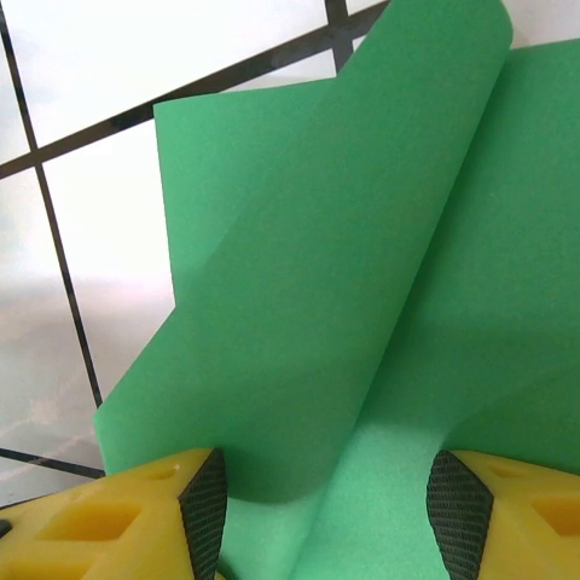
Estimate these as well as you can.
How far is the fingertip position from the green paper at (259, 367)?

0.027 meters.

